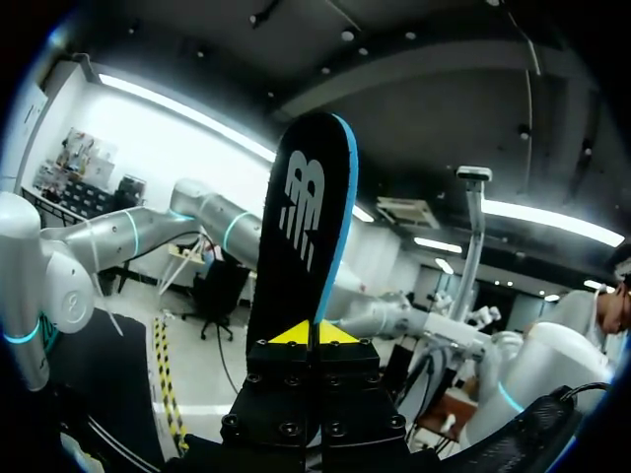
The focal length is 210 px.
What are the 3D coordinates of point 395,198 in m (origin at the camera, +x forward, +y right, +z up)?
(3.525, 1.429, 0.799)

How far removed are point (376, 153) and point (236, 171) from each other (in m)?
2.278

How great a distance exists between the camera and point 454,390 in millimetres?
2106

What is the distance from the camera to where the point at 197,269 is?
2.548 meters

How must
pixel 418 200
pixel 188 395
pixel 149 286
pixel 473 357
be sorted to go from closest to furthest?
pixel 473 357, pixel 188 395, pixel 149 286, pixel 418 200

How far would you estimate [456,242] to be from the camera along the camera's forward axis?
12.812 ft

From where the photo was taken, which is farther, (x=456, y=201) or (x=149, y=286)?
(x=456, y=201)

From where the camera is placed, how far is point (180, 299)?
247.8 centimetres

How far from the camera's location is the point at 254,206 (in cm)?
326.7

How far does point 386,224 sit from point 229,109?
13.231 ft

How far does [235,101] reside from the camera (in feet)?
7.659

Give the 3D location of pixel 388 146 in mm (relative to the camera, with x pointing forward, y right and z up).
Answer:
(2796, 1097, 1468)

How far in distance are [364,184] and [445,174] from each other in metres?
1.690

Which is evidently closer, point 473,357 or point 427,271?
point 473,357

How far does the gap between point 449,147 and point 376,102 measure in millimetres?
1128

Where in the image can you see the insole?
(301, 222)

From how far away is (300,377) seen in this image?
0.076 meters

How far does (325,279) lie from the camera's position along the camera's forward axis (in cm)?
12.4
